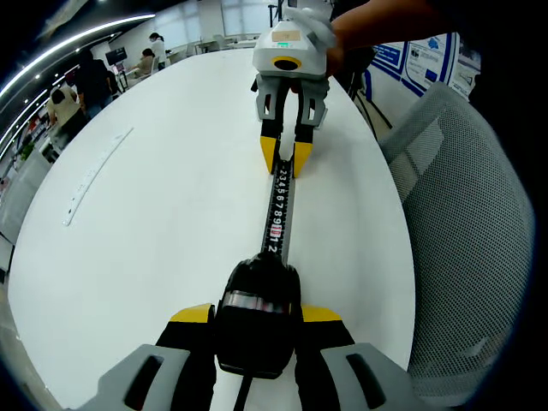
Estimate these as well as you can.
> Is the distance from the camera to pixel (211, 110) greater than the distance to the black tape measure case at (255, 312)? (yes/no)
Yes
> Is the distance from the camera to pixel (336, 108) greater than the distance to the numbered blade at (278, 213)? (yes/no)
Yes
> Is the distance from the camera to pixel (201, 128) greater than the distance to pixel (192, 76)? (yes/no)
No
